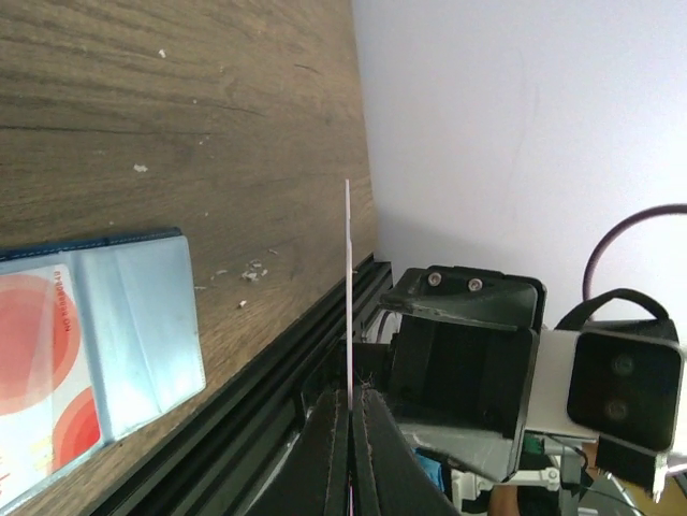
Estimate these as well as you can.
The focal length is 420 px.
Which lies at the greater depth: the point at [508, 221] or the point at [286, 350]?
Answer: the point at [508, 221]
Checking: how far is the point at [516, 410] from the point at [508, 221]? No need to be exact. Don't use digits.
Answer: five hundred forty-one millimetres
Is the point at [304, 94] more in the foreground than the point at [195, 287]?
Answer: nope
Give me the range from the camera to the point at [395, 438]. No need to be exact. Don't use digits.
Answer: sixty-nine millimetres
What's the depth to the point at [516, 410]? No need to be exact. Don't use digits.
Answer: one hundred eighty-seven millimetres
